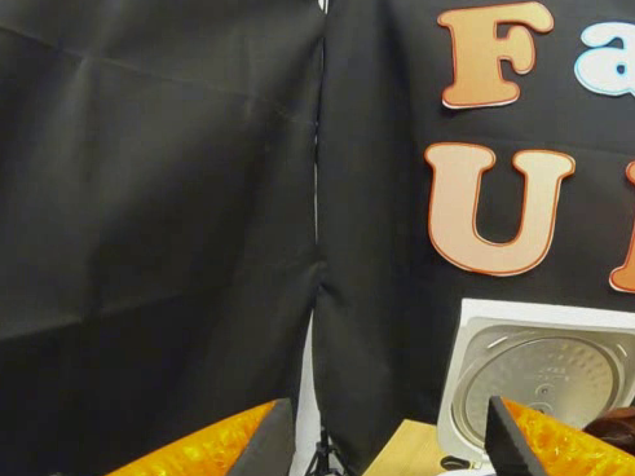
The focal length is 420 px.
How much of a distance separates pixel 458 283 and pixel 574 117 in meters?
0.504

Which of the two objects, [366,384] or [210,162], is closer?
[210,162]

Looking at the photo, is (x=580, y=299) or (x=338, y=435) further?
(x=338, y=435)

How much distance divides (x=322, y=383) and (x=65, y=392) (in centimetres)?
71.4

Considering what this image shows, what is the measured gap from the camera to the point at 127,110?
0.542 metres

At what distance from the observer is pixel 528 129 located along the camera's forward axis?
30.93 inches

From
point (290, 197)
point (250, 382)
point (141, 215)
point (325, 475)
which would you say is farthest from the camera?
point (325, 475)

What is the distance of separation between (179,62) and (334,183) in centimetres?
52.3

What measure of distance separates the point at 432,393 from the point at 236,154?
0.778 m

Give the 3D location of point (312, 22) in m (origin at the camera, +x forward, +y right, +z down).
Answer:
(0.967, -0.037, -0.648)

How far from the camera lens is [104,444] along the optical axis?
1.677ft

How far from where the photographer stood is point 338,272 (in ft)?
3.365

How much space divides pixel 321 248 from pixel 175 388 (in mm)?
546

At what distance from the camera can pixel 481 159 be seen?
2.759 ft

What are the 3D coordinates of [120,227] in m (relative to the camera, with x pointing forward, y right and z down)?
(0.554, -0.288, -0.018)

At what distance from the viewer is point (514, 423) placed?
11.4 cm

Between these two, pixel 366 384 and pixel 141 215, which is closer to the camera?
pixel 141 215

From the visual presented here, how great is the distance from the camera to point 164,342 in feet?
2.080

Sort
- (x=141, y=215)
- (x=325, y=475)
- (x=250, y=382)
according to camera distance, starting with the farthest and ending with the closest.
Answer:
1. (x=325, y=475)
2. (x=250, y=382)
3. (x=141, y=215)

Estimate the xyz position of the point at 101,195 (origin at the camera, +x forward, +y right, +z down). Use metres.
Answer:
(0.520, -0.304, -0.065)

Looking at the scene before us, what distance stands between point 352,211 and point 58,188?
2.261 feet

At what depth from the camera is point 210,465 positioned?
102 millimetres

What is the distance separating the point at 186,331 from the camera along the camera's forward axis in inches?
26.68
